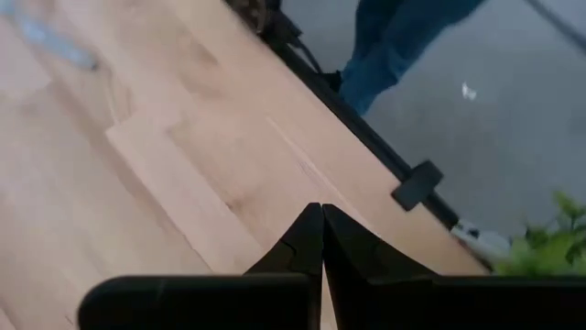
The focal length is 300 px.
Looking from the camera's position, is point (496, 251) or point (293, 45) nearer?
point (496, 251)

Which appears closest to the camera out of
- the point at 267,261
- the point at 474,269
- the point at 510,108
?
the point at 267,261

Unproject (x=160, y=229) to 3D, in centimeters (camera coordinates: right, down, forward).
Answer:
(-12.3, 5.7, 27.0)

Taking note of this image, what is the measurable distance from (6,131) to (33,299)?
0.158 metres

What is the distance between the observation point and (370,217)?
0.985 ft

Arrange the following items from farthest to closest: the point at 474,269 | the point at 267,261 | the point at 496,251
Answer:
1. the point at 474,269
2. the point at 496,251
3. the point at 267,261

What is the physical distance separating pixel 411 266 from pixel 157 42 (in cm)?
35.8

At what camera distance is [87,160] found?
0.279 meters

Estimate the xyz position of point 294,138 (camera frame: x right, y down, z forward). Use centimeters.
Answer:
(-0.1, -3.1, 31.5)

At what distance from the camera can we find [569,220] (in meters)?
0.221

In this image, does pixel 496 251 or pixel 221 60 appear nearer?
pixel 496 251

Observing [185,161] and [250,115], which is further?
[250,115]

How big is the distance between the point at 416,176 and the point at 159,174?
25.9cm

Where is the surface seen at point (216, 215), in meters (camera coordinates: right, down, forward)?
(-0.075, 0.045, 0.280)

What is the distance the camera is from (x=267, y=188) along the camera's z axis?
29.5 centimetres

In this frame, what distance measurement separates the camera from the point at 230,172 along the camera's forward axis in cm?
29.5

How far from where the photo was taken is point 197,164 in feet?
0.960

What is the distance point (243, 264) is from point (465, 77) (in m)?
1.217

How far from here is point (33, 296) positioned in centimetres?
24.1

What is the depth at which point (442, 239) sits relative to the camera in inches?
11.94

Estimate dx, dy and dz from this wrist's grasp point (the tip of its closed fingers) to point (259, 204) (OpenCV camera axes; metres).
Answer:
(-0.045, 0.017, 0.180)

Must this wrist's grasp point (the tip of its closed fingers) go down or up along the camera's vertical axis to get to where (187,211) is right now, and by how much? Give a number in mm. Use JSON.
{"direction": "down", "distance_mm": 22}

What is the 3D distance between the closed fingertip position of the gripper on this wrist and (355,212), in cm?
19.9

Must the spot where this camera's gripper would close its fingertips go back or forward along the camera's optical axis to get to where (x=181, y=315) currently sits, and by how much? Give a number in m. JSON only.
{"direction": "back", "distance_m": 0.074}

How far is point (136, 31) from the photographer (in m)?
0.329

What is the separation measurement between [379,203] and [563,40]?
1.577 metres

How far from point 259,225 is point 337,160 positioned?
105 mm
